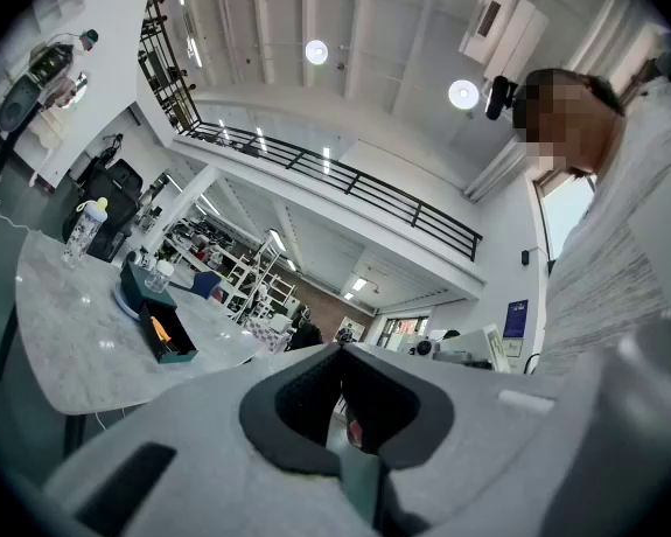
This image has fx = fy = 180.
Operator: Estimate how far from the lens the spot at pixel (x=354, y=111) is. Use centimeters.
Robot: 380.1 centimeters
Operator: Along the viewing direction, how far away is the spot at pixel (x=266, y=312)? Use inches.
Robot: 253.8 inches
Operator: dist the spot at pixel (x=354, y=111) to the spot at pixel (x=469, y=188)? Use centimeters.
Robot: 365.4 centimeters
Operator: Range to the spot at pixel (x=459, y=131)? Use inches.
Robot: 115.3 inches
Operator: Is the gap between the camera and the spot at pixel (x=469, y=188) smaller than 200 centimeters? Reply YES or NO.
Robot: NO
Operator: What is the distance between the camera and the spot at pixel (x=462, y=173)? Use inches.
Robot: 134.9 inches
